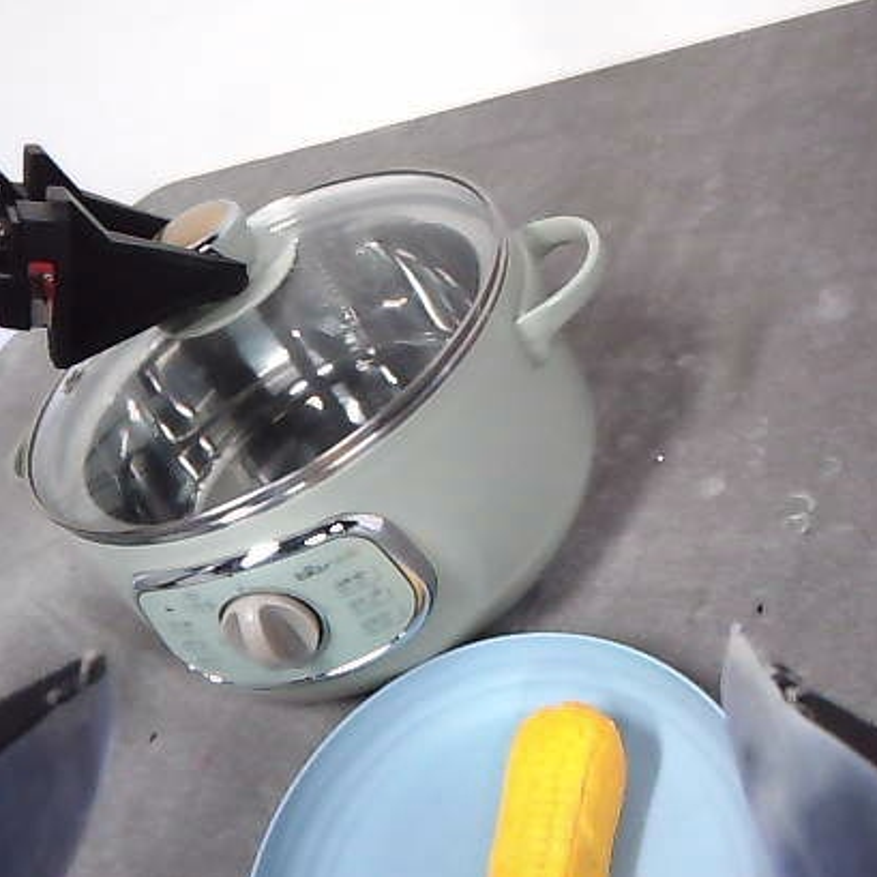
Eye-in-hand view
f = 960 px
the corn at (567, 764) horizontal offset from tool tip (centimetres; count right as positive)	+4.9
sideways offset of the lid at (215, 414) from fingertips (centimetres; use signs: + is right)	-11.2
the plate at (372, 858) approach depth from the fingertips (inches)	7.4
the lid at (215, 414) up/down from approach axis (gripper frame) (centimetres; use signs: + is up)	-7.8
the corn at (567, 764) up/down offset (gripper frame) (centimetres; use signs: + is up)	-13.5
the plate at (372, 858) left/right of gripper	left
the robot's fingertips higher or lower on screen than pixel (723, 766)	higher
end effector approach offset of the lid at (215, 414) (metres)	0.387
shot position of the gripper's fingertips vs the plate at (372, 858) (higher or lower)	higher
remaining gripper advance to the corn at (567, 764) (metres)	0.161
